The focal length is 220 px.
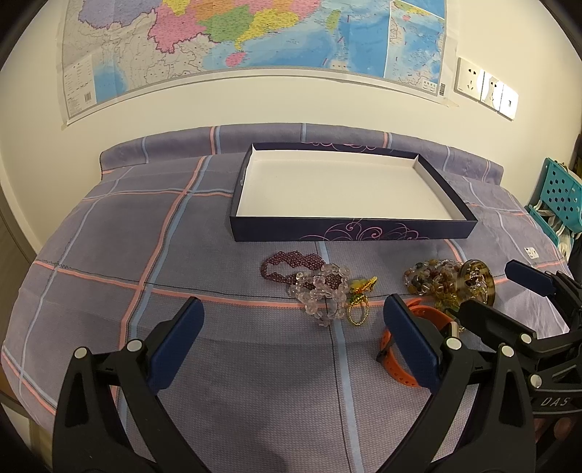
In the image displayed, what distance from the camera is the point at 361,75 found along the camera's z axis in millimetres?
323

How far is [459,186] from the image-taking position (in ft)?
1.075

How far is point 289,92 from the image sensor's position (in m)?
0.350

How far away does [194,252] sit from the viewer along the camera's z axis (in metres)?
0.203

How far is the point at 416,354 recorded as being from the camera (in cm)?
6.9

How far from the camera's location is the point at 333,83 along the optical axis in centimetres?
33.6

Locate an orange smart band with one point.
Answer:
(398, 370)

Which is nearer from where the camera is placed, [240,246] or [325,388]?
[325,388]

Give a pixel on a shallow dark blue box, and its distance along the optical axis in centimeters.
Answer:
(349, 233), 21.5 centimeters

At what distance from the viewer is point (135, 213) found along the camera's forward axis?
23.9 centimetres

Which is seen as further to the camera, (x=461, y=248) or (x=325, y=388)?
(x=461, y=248)

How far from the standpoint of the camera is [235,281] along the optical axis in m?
0.182

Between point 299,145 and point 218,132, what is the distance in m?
0.162

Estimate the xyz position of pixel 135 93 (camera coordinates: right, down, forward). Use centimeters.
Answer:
(-32.7, -29.3, 30.9)

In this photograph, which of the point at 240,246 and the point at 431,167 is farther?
the point at 431,167

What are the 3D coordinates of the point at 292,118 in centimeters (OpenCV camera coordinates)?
(-0.1, -22.0, 38.2)

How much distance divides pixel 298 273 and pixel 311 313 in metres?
0.040

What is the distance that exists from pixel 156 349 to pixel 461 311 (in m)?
0.151

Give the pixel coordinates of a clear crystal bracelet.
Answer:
(322,297)

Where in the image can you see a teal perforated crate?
[557, 197]

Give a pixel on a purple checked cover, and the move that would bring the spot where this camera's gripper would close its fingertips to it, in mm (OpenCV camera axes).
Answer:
(109, 262), offset (-198, -5, 51)

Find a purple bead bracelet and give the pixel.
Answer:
(287,266)

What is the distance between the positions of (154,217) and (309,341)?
22.3 centimetres
